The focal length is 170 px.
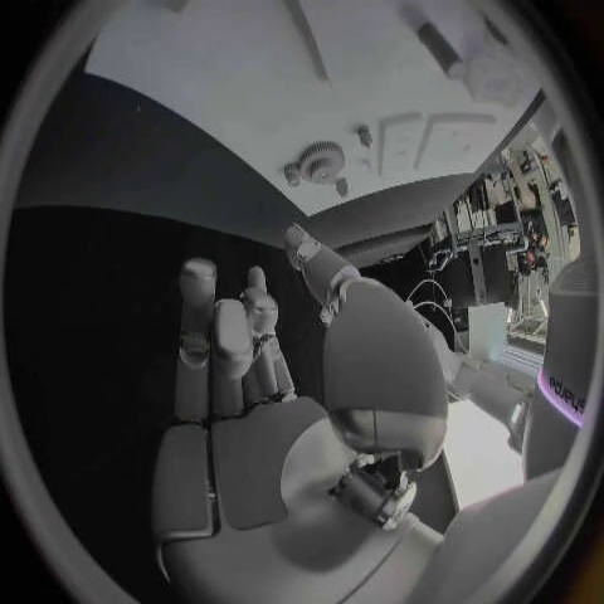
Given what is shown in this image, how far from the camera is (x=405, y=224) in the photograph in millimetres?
549

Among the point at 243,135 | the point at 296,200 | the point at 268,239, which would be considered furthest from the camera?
the point at 268,239

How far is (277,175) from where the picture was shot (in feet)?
0.695

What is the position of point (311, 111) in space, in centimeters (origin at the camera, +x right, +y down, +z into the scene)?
(1.4, -14.5, 12.4)

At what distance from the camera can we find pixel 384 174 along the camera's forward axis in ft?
0.761

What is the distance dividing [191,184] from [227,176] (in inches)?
1.96

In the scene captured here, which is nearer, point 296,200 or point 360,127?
point 360,127

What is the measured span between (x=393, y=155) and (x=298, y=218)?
238 millimetres

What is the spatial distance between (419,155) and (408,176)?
0.064 metres

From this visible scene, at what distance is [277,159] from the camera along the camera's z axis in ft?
0.596

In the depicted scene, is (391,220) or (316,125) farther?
(391,220)

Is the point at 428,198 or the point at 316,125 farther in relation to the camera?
the point at 428,198

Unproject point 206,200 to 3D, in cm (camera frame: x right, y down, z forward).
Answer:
(-14.3, -12.8, 23.0)

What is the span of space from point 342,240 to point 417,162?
1.538 feet

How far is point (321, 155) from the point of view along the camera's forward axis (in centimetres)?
17.3

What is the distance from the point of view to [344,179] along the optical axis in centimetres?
23.8

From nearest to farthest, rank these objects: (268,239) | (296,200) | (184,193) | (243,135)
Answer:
(243,135) < (184,193) < (296,200) < (268,239)

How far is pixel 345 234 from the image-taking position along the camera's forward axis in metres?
0.585

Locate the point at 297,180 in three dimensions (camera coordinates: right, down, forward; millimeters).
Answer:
(1, -125, 199)

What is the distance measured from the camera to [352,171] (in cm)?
22.7

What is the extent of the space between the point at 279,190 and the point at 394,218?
410 millimetres

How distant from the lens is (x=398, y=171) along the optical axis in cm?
22.3
